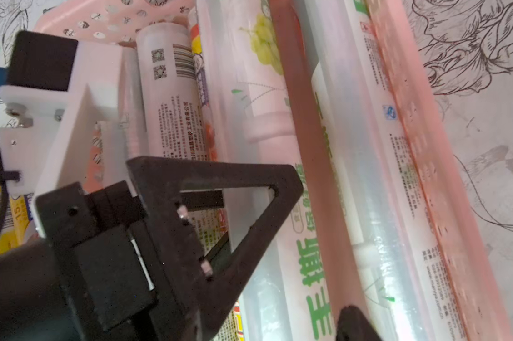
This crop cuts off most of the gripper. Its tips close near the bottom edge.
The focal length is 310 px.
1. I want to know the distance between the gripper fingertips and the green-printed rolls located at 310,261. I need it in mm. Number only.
60
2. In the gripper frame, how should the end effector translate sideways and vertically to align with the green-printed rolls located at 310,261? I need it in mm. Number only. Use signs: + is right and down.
(19, 26)
